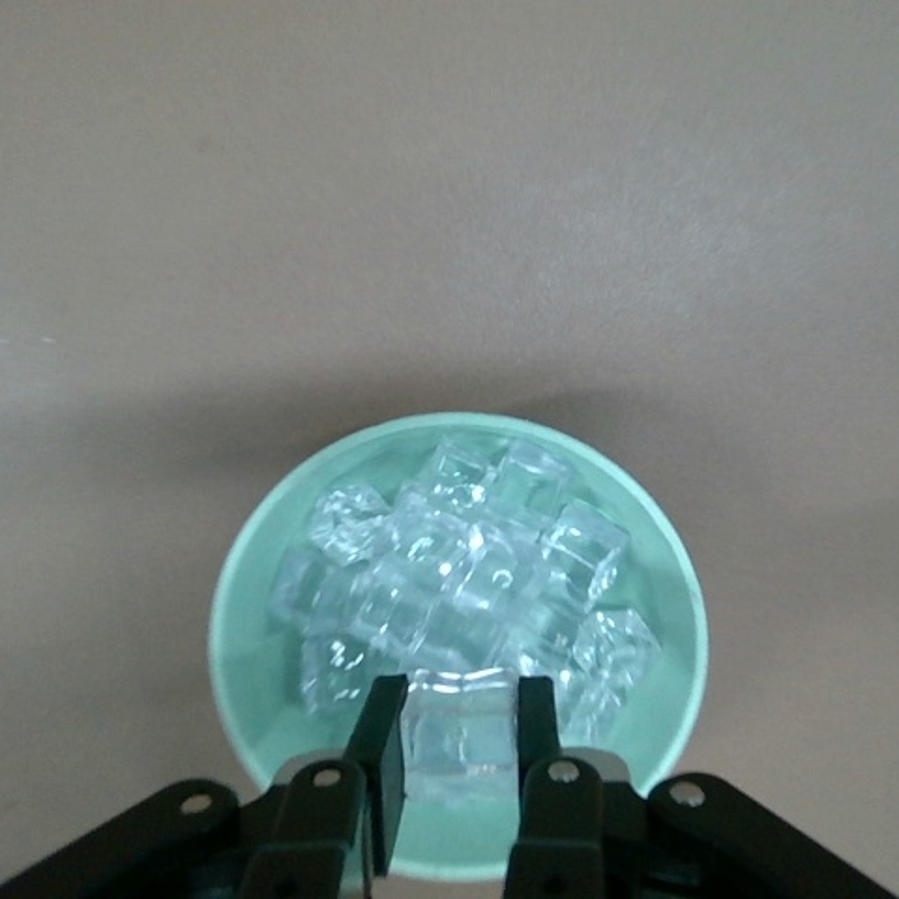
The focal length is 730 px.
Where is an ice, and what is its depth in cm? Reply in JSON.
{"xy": [457, 716], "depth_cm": 17.0}
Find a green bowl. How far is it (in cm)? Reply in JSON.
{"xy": [444, 841], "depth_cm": 22.0}
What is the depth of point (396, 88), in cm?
22.0
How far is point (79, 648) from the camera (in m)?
0.25
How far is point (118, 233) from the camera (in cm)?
22.6
